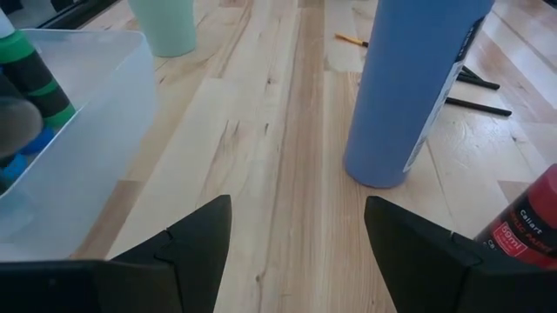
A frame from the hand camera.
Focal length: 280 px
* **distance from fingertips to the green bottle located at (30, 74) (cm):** 25
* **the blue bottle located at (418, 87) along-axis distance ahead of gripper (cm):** 4
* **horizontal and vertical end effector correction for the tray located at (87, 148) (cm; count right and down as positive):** [-13, 0]
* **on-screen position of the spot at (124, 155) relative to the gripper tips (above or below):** above
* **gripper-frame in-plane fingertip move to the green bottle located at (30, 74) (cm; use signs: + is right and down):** [-21, -4]
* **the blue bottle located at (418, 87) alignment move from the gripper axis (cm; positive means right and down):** [6, -4]
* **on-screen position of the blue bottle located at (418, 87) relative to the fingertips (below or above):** above
